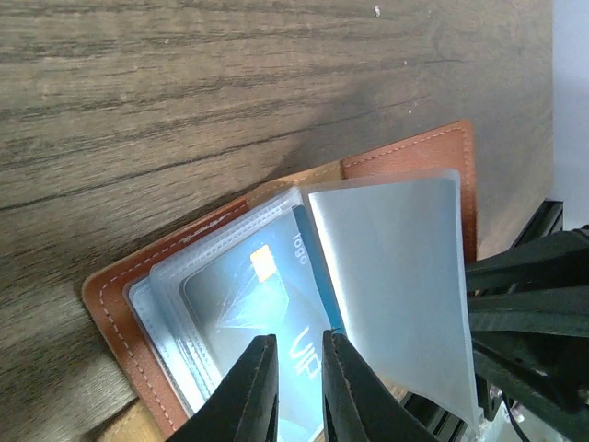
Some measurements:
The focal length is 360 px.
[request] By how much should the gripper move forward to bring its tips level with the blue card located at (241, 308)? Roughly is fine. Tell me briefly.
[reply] 1 inch in the pointing direction.
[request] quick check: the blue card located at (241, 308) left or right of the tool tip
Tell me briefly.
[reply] Left, as far as I can tell.
